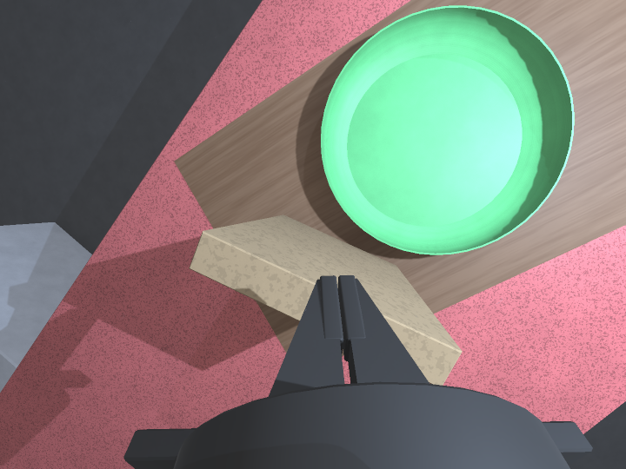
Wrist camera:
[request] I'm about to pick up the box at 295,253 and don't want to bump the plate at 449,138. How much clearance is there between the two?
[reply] 0.021 m.
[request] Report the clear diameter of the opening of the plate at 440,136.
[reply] 0.241 m.
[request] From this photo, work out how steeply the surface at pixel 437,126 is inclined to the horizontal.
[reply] 0°.
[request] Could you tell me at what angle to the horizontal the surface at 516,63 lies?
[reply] 34°.
